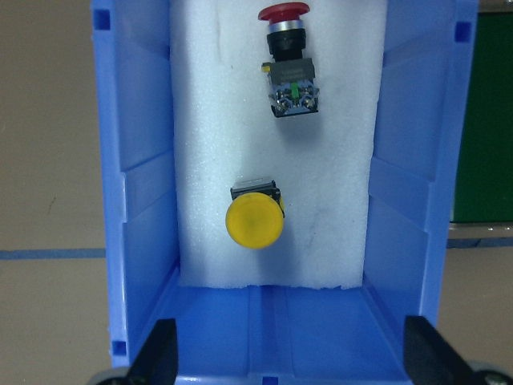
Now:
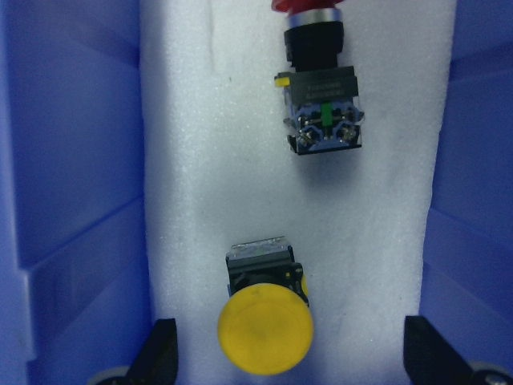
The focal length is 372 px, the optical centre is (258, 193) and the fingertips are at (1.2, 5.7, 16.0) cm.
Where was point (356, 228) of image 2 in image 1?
[320, 171]
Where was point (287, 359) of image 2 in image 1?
[267, 237]
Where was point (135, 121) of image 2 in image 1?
[168, 97]
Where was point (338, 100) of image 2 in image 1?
[302, 81]
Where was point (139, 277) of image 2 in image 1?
[172, 205]
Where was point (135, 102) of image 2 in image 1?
[167, 83]
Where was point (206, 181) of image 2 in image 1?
[216, 138]
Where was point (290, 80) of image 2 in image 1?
[270, 67]
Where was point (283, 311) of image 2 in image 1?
[264, 208]
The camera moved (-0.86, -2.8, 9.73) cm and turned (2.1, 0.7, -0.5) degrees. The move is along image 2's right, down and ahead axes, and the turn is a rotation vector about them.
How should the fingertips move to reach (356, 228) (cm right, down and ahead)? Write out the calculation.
Same point in image 1: (320, 171)
Lens distortion: small
Without the rotation = (320, 171) rotated by (-2.1, -0.7, 0.5) degrees = (315, 185)
Shift in y = 185 - 228 = -43 px
Pixels from centre = 185 - 193 = -8 px
Depth = (focal length × move down - pixels from centre × move ahead) / shift = (372 × (-2.8) - (-8) × 9.73) / (-43) = (-1041.6 - (-77.84)) / (-43) = -963.76 / (-43) = 22.4 cm
Right of the camera = (x - centre x) × depth / focal length = (356 - 258) × 22.4 / 372 = 5.9 cm
Down from the camera = (y - centre y) × depth / focal length = (228 - 193) × 22.4 / 372 = 2.1 cm
Offset = (right, down, depth) - fingertips = (5.9, 2.1, 22.4) - (1.2, 5.7, 16.0) = (4.7, -3.6, 6.4) cm
Would closing now pinch that exact spot? no
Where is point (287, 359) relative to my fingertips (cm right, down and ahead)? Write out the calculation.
Same point in image 1: (267, 237)
Lens distortion: small
Without the rotation = (267, 237) rotated by (-2.1, -0.7, 0.5) degrees = (262, 251)
Shift in y = 251 - 359 = -108 px
Pixels from centre = 251 - 193 = 58 px
Depth = (focal length × move down - pixels from centre × move ahead) / shift = (372 × (-2.8) - 58 × 9.73) / (-108) = (-1041.6 - 564.34) / (-108) = -1605.94 / (-108) = 14.9 cm
Right of the camera = (x - centre x) × depth / focal length = (287 - 258) × 14.9 / 372 = 1.2 cm
Down from the camera = (y - centre y) × depth / focal length = (359 - 193) × 14.9 / 372 = 6.6 cm
Offset = (right, down, depth) - fingertips = (1.2, 6.6, 14.9) - (1.2, 5.7, 16.0) = (0.0, 0.9, -1.1) cm
Would closing now pinch that exact spot? yes
